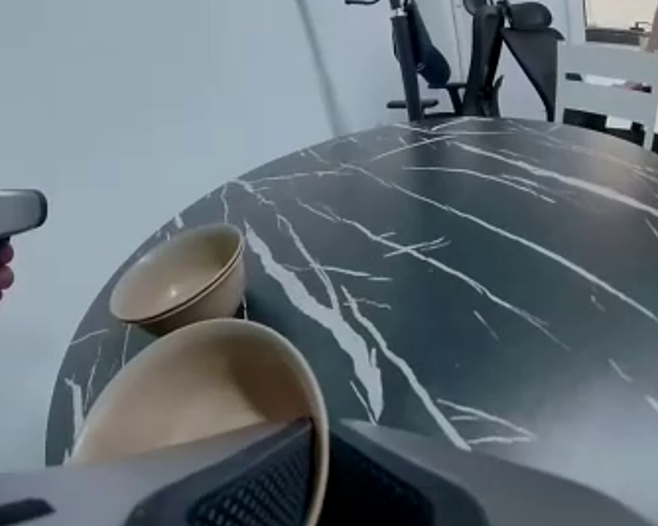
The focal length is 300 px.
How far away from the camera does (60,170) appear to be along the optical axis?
407 millimetres

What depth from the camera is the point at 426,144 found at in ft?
1.521

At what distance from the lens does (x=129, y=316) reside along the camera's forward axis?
0.200 metres

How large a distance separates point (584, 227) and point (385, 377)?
0.220m

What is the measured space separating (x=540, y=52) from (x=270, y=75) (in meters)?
1.109

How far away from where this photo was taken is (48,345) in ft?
1.321

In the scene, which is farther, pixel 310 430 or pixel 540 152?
pixel 540 152

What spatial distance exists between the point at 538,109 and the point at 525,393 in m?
2.338

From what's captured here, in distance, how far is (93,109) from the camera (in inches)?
17.41

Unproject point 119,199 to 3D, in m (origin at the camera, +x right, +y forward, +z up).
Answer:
(-0.420, 0.513, 0.131)

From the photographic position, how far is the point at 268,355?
0.408 feet

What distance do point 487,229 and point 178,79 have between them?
2.343 feet

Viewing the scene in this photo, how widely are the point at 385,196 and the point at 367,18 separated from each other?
144.6 cm

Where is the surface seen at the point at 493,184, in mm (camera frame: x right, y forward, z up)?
(184, 306, 89)

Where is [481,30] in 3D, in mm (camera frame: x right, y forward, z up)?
(616, 951, 938)

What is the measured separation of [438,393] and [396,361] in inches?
1.21

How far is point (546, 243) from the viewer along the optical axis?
21.1cm

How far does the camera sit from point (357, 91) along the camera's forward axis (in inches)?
48.22

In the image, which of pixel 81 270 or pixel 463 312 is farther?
pixel 81 270

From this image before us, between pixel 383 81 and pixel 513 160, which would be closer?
pixel 513 160

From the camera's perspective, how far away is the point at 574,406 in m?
0.114

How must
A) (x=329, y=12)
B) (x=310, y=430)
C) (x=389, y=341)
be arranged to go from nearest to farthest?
(x=310, y=430), (x=389, y=341), (x=329, y=12)

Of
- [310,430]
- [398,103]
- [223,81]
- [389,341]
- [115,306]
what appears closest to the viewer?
[310,430]
